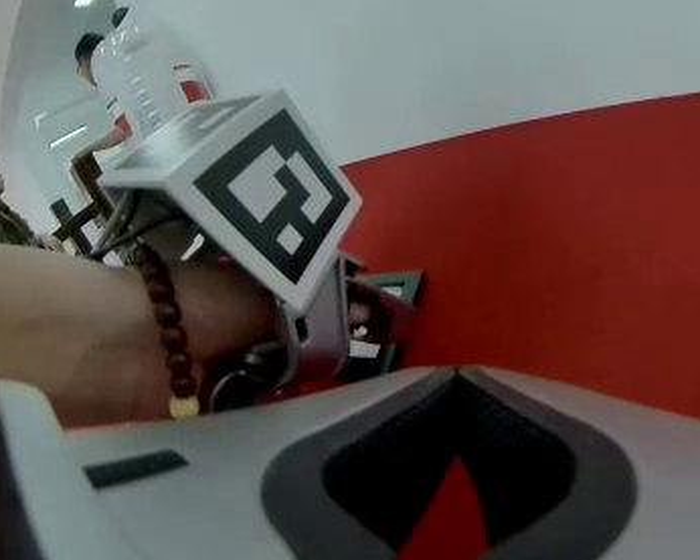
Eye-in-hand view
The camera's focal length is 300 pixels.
> Please compare the spot at pixel [664, 203] and the spot at pixel [585, 81] and say which is nearer to the camera.
the spot at pixel [664, 203]
> Which of the spot at pixel [658, 354] or the spot at pixel [377, 124] is the shorter distance from the camera?
the spot at pixel [658, 354]
> Find the distance between the spot at pixel [476, 132] and the camera.
57.0 cm
> If I'm looking through this camera, how far away is the spot at pixel [205, 31]?
67.1 cm
> I want to know how far the spot at pixel [656, 83] is from the camera.
31.6 cm
